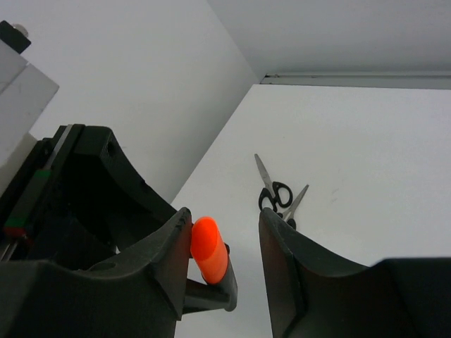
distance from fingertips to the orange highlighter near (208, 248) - 1.9 centimeters
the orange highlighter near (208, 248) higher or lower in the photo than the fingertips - lower
